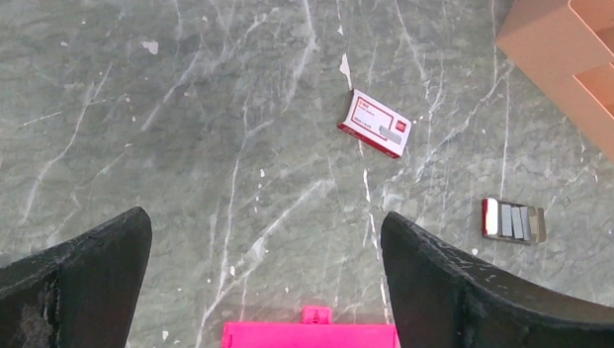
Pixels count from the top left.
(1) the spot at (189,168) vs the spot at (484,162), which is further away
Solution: The spot at (484,162)
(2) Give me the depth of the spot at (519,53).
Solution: Approx. 50.1 cm
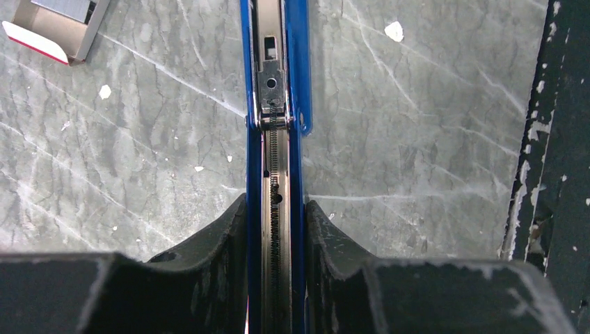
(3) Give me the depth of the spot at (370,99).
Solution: Approx. 15.6 cm
